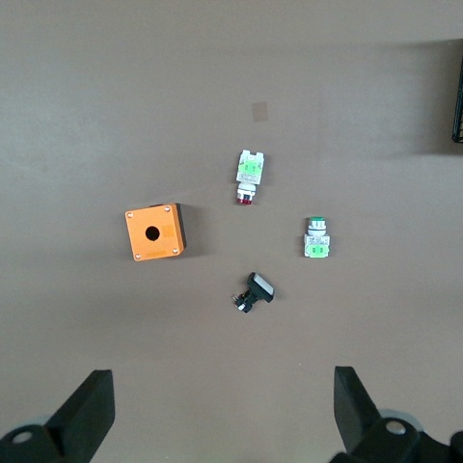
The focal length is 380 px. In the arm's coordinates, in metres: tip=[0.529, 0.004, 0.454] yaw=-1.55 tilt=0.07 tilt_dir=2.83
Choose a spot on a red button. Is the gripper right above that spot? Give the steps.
Red button: at (249, 174)
Where the gripper would land: (250, 229)
Offset right in the picture ≈ 0.000 m
Offset up in the picture ≈ 0.091 m
Picture right, in the arm's axes = (cos(yaw), sin(yaw)) = (cos(-1.55), sin(-1.55)) = (0.021, -1.000)
Picture up, in the arm's axes = (-sin(yaw), cos(yaw)) = (1.000, 0.021)
Move = offset right × picture right + offset up × picture up = 0.000 × (0.021, -1.000) + 0.091 × (1.000, 0.021) = (0.091, 0.002) m
New position = tip + move = (0.529, 0.004) + (0.091, 0.002) = (0.620, 0.006) m
Distance to move = √(0.091² + 0.002²) = 0.091 m
Lined up (within 0.02 m)? 0.091 ≥ 0.02, so no
